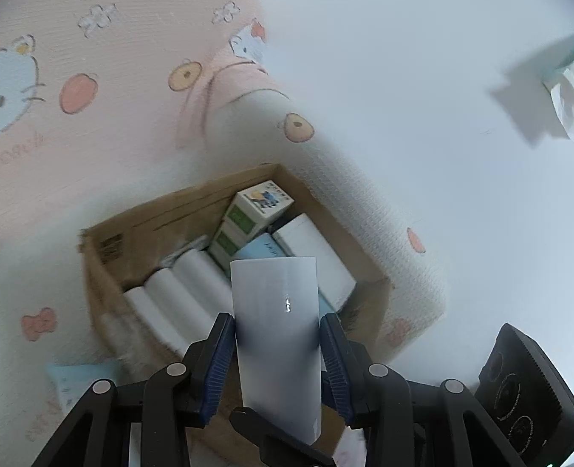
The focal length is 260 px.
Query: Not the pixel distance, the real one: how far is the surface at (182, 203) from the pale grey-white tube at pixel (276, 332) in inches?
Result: 7.2 inches
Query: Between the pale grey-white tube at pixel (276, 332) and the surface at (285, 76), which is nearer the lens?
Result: the pale grey-white tube at pixel (276, 332)
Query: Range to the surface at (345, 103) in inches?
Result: 18.3 inches
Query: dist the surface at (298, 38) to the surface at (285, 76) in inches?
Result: 4.1 inches
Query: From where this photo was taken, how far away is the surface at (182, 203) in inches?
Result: 9.6 inches
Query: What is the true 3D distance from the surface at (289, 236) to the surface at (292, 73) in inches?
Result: 14.4 inches
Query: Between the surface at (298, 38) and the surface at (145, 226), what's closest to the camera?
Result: the surface at (145, 226)
